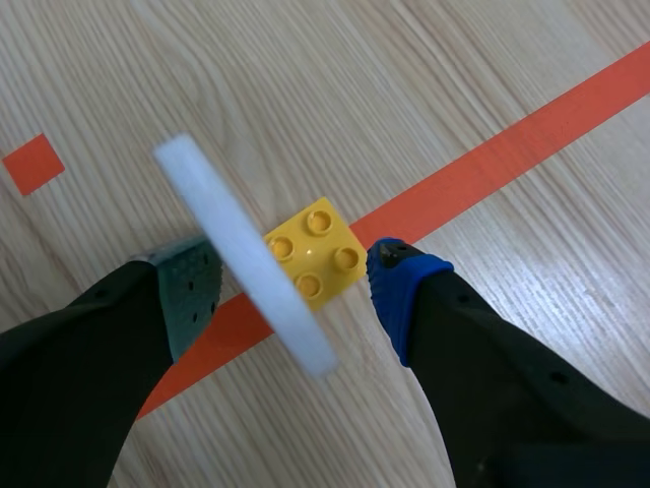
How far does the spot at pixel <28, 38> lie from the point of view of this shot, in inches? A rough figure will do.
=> Around 7 in.
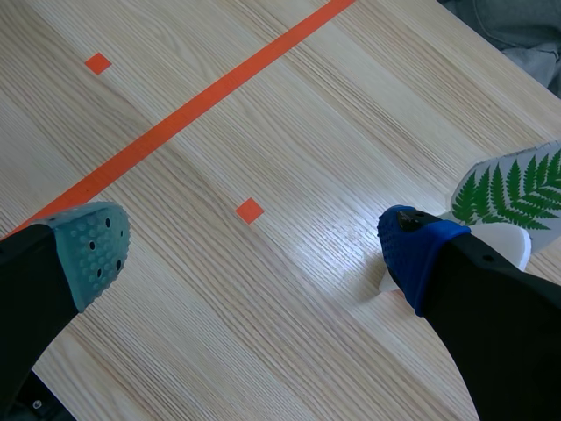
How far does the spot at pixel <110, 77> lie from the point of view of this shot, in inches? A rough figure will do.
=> Around 14 in.
